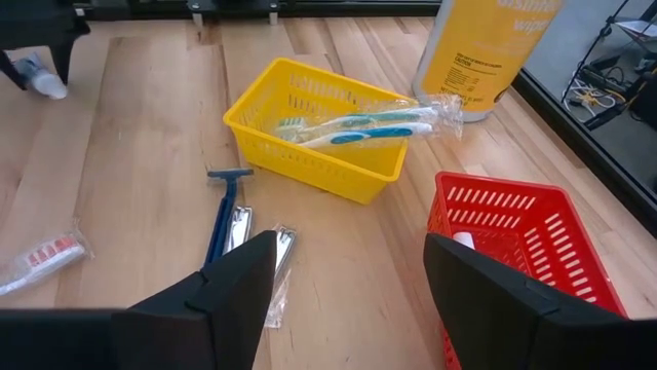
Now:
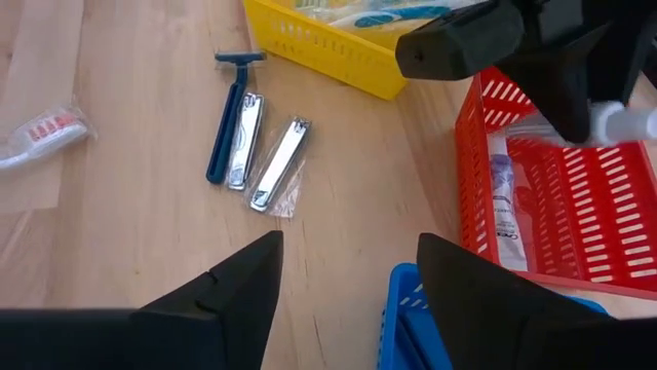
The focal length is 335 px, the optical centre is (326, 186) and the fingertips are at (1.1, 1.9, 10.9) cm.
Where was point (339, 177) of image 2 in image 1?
[323, 283]
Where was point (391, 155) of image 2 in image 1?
[371, 256]
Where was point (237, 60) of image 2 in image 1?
[227, 176]
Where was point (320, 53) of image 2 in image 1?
[302, 168]
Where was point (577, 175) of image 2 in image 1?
[536, 252]
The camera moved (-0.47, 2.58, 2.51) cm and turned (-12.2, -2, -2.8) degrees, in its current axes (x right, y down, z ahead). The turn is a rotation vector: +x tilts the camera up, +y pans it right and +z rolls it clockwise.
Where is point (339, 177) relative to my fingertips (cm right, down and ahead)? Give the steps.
In image 1: (323, 283)
Lens distortion: small
Without the rotation = (323, 283) rotated by (12.2, 2, 2.8) degrees = (332, 209)
Parallax in y = 209 - 177 = 32 px
Pixels from centre = 209 - 186 = 23 px
Depth = (focal length * move down - pixels from centre * move ahead) / parallax = (335 * 2.58 - 23 * 2.51) / 32 = (864.3 - 57.73) / 32 = 806.57 / 32 = 25.2 cm
Right of the camera = (x - centre x) * depth / focal length = (339 - 326) * 25.2 / 335 = 1.0 cm
Down from the camera = (y - centre y) * depth / focal length = (177 - 186) * 25.2 / 335 = -0.7 cm
From the fingertips = (right, down, depth) - fingertips = (1.0, -0.7, 25.2) - (1.1, 1.9, 10.9) = (-0.1, -2.6, 14.3) cm
Between the fingers? no
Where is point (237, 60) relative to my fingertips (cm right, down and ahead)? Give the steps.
In image 1: (227, 176)
Lens distortion: small
Without the rotation = (227, 176) rotated by (12.2, 2, 2.8) degrees = (239, 99)
Parallax in y = 99 - 60 = 39 px
Pixels from centre = 99 - 186 = -87 px
Depth = (focal length * move down - pixels from centre * move ahead) / parallax = (335 * 2.58 - (-87) * 2.51) / 39 = (864.3 - (-218.37)) / 39 = 1082.67 / 39 = 27.8 cm
Right of the camera = (x - centre x) * depth / focal length = (237 - 326) * 27.8 / 335 = -7.4 cm
Down from the camera = (y - centre y) * depth / focal length = (60 - 186) * 27.8 / 335 = -10.5 cm
From the fingertips = (right, down, depth) - fingertips = (-7.4, -10.5, 27.8) - (1.1, 1.9, 10.9) = (-8.5, -12.4, 16.9) cm
Between the fingers? no
